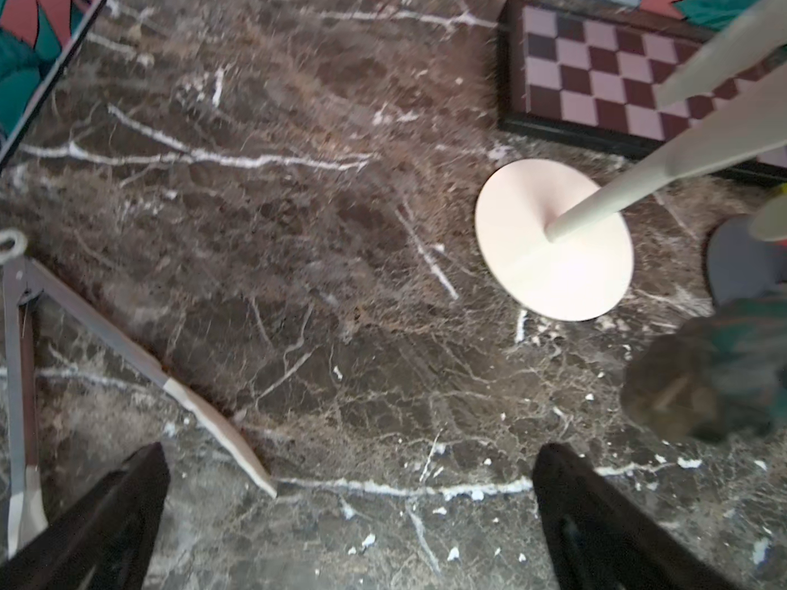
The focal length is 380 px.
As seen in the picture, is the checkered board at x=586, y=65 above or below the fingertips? Above
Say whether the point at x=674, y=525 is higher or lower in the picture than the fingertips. Lower
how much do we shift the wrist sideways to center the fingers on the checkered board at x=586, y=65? Right by 235mm
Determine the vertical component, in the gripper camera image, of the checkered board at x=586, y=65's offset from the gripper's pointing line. Up by 71mm
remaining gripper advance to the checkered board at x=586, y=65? 336mm
